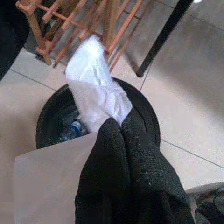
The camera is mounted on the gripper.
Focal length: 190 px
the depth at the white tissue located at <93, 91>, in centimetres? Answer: Roughly 11.7 cm from the viewpoint.
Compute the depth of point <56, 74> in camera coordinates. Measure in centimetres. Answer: Approximately 64.1 cm.
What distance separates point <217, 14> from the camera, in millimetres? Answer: It's about 840 mm away.
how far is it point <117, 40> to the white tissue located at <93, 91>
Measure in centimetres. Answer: ~35.6 cm
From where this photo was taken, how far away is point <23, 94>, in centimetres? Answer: It's roughly 61.4 cm from the lens.
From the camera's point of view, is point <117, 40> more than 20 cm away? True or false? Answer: True
